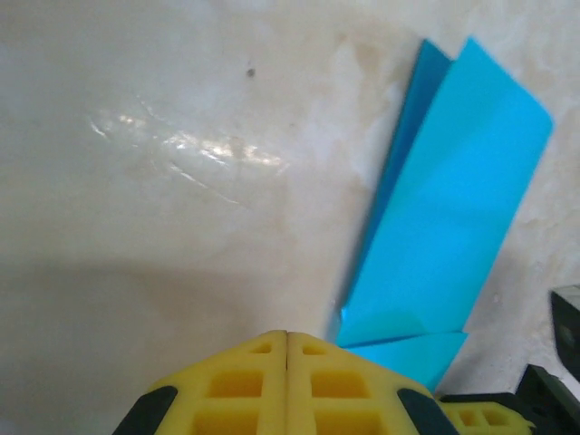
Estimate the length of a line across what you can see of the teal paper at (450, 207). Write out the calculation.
True size: about 10.7 cm
Edges: (392, 338), (509, 77)
Size in the image = sqrt((509 - 392)^2 + (338 - 77)^2) = 286 px
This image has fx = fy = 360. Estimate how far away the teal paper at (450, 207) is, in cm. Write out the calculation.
Distance from the camera = focal length * true size / size in the image = 360 * 10.7 / 286 = 13.5 cm
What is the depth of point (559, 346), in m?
0.17
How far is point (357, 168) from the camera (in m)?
0.10
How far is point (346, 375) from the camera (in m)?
0.07
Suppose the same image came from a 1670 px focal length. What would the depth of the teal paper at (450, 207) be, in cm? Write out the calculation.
Distance from the camera = focal length * true size / size in the image = 1670 * 10.7 / 286 = 62.5 cm
